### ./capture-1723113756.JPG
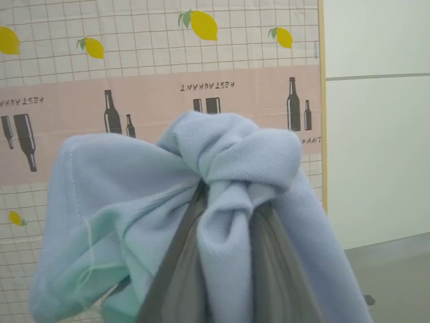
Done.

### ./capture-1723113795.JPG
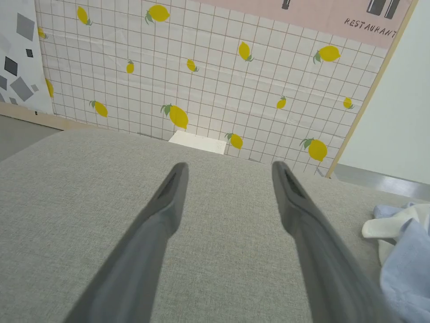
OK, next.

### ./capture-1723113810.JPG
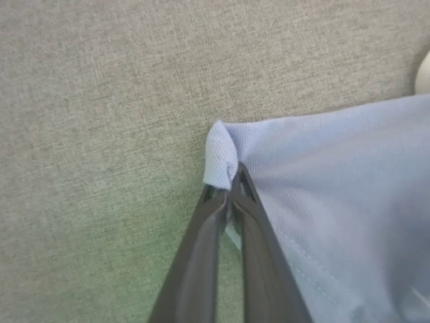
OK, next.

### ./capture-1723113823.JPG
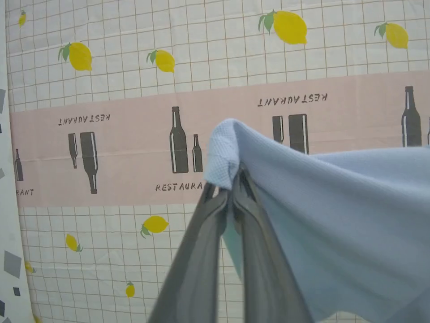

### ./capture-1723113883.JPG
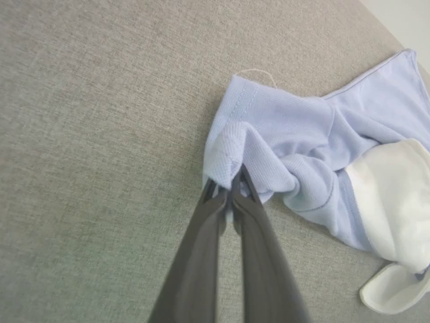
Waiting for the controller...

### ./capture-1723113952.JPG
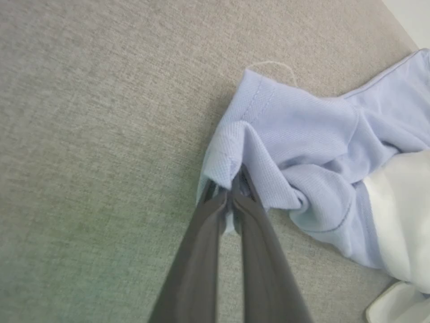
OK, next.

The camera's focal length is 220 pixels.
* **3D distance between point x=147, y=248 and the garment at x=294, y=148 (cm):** 10
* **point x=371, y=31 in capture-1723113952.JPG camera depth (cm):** 23
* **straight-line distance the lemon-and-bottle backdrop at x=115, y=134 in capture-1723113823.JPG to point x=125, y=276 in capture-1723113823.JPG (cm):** 40
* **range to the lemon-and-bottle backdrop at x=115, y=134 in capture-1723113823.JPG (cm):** 59
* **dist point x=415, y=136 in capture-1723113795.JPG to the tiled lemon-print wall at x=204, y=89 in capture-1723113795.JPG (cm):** 103
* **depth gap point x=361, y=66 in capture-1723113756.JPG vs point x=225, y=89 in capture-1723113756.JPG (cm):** 19
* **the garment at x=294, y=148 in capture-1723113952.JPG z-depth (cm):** 14
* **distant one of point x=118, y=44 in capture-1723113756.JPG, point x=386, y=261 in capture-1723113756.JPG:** point x=386, y=261 in capture-1723113756.JPG
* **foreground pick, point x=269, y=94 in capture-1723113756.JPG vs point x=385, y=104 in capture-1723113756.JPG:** point x=269, y=94 in capture-1723113756.JPG
